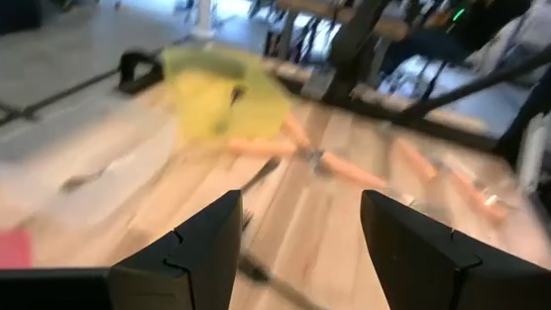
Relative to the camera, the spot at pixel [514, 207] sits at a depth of 54 cm.
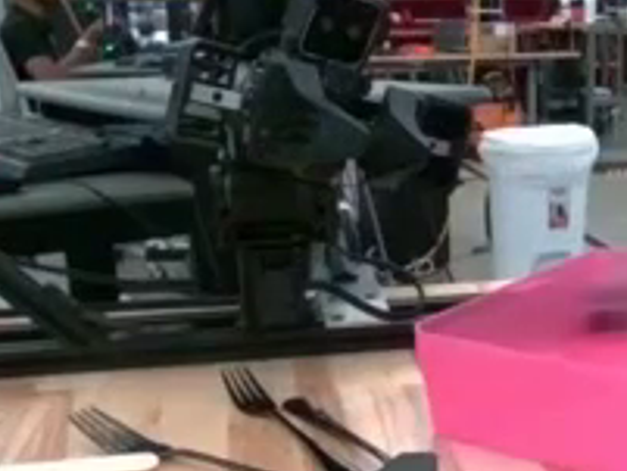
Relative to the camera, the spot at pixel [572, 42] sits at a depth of 509 cm.
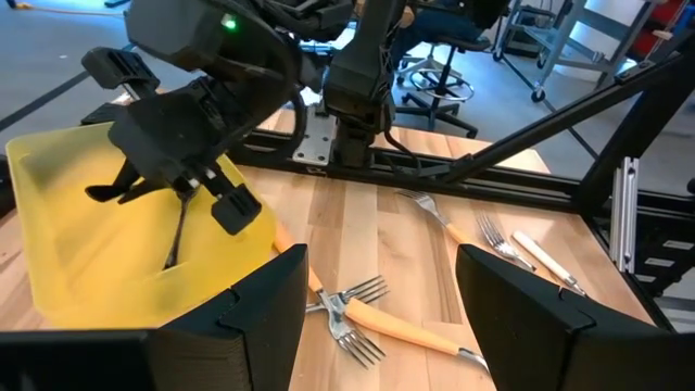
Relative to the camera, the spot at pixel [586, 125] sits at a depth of 304 cm.
